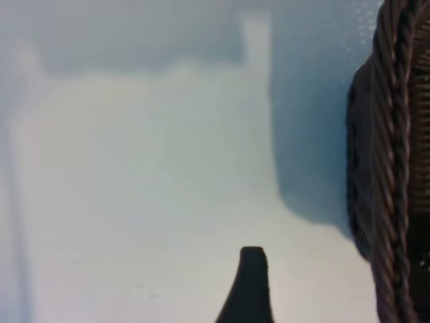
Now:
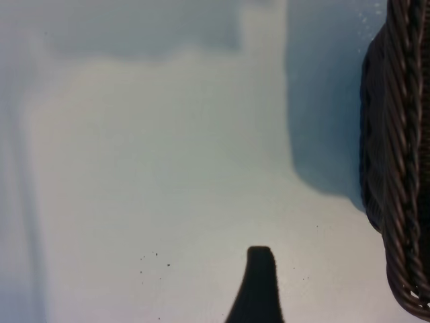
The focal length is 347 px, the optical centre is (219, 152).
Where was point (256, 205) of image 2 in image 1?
[241, 235]
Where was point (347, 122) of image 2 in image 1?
[333, 151]
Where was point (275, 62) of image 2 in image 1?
[260, 90]
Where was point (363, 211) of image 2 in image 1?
[352, 240]
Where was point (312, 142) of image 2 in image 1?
[298, 170]
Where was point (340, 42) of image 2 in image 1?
[325, 71]
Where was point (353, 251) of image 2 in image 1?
[340, 281]
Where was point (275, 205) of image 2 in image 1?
[261, 235]
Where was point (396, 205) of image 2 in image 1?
[385, 242]
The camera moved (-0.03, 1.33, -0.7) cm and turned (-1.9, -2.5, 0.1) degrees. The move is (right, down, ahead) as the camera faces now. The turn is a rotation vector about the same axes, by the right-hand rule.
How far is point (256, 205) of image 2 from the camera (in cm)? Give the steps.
Same point in image 1: (241, 235)
Lens distortion: small
Corrected for the turn = (241, 235) rotated by (1.9, 2.5, -0.1) degrees = (256, 223)
Parallax in y = 223 - 205 = 18 px
Pixels from centre = 223 - 152 = 71 px
Depth = (focal length × move down - pixels from centre × move ahead) / parallax = (347 × 1.33 - 71 × (-0.7)) / 18 = (461.51 - (-49.7)) / 18 = 511.21 / 18 = 28.4 cm
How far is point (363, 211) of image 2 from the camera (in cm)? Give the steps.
Same point in image 1: (352, 240)
Lens distortion: small
Corrected for the turn = (352, 240) rotated by (1.9, 2.5, -0.1) degrees = (369, 229)
Parallax in y = 229 - 211 = 18 px
Pixels from centre = 229 - 152 = 77 px
Depth = (focal length × move down - pixels from centre × move ahead) / parallax = (347 × 1.33 - 77 × (-0.7)) / 18 = (461.51 - (-53.9)) / 18 = 515.41 / 18 = 28.6 cm
